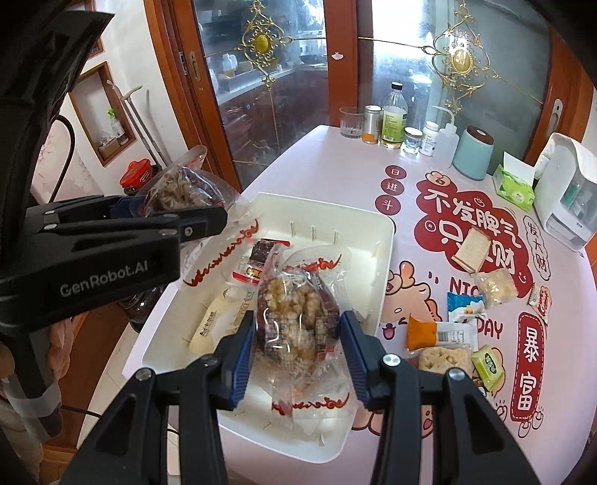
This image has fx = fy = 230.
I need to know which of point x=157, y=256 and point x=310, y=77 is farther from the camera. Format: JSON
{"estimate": "point x=310, y=77"}
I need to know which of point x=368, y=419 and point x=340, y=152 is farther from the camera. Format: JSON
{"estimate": "point x=340, y=152"}
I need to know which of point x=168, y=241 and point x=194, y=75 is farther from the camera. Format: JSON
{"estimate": "point x=194, y=75"}
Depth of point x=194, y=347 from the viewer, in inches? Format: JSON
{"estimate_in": 10.7}
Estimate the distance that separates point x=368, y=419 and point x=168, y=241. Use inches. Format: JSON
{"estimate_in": 11.6}
